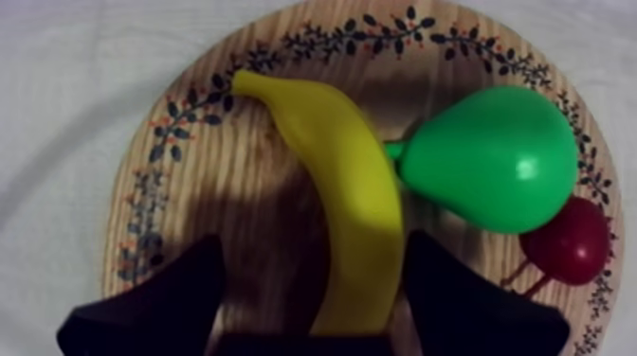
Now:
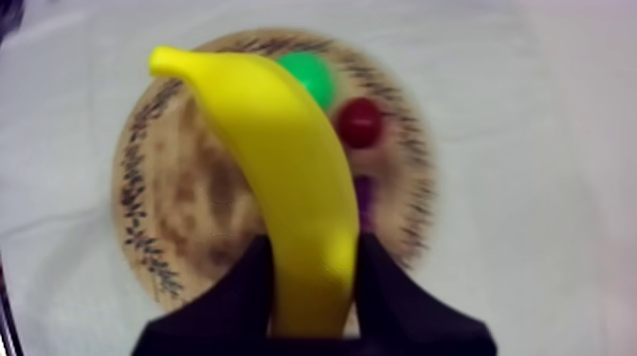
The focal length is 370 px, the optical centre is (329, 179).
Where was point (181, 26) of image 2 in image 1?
out of view
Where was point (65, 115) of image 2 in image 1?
[45, 67]
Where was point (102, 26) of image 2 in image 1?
out of view
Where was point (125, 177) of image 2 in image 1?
[130, 226]
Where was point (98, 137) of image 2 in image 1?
[91, 127]
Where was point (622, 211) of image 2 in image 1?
out of view
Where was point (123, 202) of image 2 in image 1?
[122, 270]
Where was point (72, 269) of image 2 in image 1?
[36, 329]
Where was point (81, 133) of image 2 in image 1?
[65, 110]
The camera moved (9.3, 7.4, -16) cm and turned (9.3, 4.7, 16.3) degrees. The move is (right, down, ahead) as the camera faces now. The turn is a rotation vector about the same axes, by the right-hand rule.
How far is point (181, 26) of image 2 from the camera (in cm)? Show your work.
Same point in image 1: out of view, so can't triangulate
Depth by eye ≈ 33.1 cm
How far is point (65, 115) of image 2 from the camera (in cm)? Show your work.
Same point in image 1: (45, 67)
Lens distortion: too large to triangulate
Depth by eye ≈ 30.0 cm
